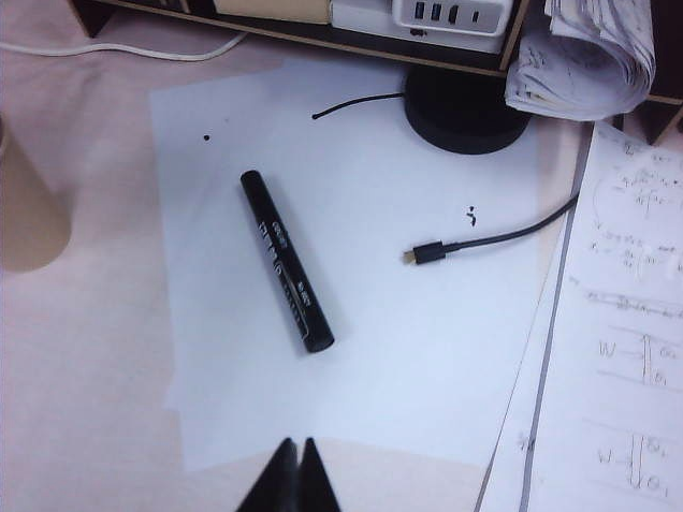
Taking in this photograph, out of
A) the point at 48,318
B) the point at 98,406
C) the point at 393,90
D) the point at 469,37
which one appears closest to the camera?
the point at 98,406

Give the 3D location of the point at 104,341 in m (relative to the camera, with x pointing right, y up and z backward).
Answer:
(-0.143, -0.052, -0.299)

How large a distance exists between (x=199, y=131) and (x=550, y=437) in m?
0.319

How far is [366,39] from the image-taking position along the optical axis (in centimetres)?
36.9

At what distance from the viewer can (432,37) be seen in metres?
0.357

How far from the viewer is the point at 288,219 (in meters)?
0.341

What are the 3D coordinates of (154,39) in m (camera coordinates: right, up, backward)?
(-0.164, 0.190, -0.432)

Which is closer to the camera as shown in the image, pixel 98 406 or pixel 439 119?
pixel 98 406

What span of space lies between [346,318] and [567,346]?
5.25 inches

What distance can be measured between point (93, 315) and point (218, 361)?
0.086m

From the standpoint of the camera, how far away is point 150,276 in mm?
320

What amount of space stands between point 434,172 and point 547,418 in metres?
0.181

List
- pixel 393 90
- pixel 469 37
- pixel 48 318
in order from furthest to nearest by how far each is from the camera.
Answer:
pixel 393 90 → pixel 469 37 → pixel 48 318

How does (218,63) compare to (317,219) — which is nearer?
(317,219)

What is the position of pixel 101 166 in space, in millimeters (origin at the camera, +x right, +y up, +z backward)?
(-178, 66, -366)

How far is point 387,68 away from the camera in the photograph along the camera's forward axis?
41.3 cm

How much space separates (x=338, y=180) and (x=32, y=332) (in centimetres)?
22.0

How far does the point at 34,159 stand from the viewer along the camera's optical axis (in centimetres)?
37.0

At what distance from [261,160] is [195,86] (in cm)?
9.9

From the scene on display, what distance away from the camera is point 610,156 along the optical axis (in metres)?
0.359

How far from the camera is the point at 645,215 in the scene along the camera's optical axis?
337 mm

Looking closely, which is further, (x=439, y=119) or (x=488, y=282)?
(x=439, y=119)

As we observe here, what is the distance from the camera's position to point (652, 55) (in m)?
0.282
